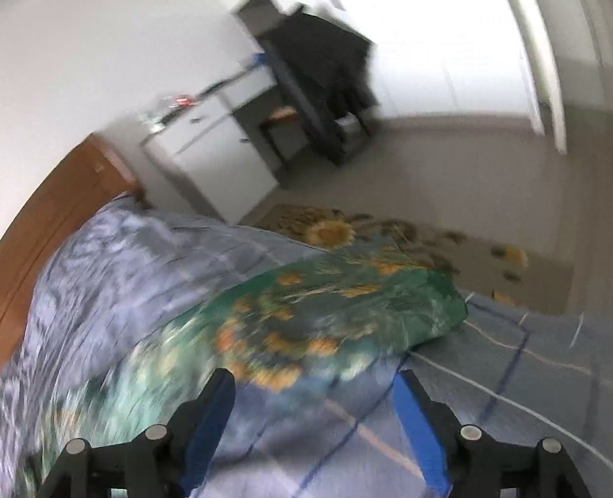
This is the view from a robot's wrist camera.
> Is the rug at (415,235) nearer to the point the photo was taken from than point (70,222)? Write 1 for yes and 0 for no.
1
